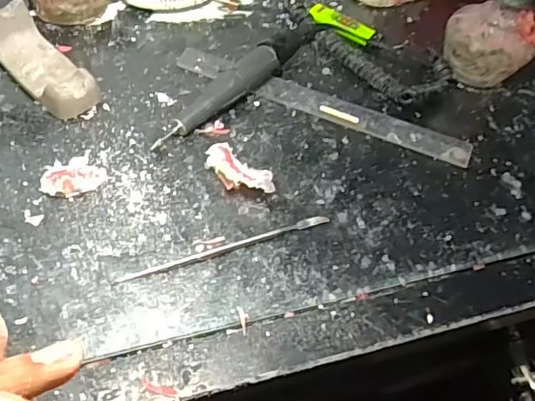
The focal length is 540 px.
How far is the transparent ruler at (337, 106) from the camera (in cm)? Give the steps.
Edges: (178, 57), (470, 156)
Actual size parallel to the image plane ≈ 27.5 cm
Apparent size = √((470 − 178)² + (156 − 57)²) = 308 px
Depth = focal length × actual size / apparent size = 540 × 27.5 / 308 = 48.2 cm
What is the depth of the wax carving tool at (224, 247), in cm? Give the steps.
Edges: (115, 283), (327, 217)
Actual size parallel to the image plane ≈ 15.5 cm
Apparent size = √((327 − 115)² + (283 − 217)²) = 222 px
Depth = focal length × actual size / apparent size = 540 × 15.5 / 222 = 37.7 cm
